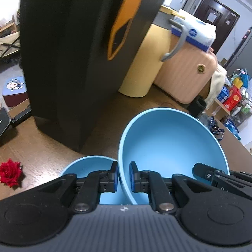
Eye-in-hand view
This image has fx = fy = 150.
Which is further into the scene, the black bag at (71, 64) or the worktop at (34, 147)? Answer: The worktop.
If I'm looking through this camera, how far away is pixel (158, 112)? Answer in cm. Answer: 18.2 cm.
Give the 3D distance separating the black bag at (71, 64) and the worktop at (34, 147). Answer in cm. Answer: 24.3 cm.
